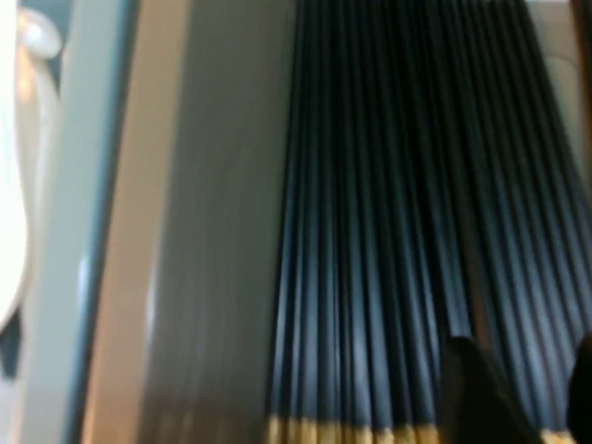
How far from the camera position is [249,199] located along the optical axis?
20.6cm

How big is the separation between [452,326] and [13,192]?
0.498 ft

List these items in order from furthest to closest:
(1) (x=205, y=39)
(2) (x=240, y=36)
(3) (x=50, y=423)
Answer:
(2) (x=240, y=36) → (1) (x=205, y=39) → (3) (x=50, y=423)

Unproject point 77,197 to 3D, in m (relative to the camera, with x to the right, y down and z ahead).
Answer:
(-0.054, -0.006, 0.143)

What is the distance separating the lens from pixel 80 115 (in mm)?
148

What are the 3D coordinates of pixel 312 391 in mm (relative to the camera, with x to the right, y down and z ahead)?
(6, 60, 197)

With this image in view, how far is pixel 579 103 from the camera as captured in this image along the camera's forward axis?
0.771ft

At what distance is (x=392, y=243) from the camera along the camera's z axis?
0.21 m

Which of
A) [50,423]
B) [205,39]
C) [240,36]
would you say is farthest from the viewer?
[240,36]

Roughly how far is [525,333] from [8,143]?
0.19 m

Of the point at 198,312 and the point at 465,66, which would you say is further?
the point at 465,66

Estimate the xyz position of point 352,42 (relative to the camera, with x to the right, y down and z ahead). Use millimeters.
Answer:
(24, -77, 242)

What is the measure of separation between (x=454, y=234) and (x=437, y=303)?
0.03m

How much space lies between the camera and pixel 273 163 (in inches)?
8.85

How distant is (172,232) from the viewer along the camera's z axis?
0.489 ft

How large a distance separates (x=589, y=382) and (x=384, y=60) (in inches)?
6.69

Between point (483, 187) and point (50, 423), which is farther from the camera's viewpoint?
point (483, 187)

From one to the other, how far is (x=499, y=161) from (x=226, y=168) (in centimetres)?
10.8

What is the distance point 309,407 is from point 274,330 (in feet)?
0.10

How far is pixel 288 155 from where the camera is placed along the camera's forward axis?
0.739ft

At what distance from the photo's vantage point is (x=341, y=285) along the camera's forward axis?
21.0cm

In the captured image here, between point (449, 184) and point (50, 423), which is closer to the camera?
point (50, 423)

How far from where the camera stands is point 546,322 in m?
0.20
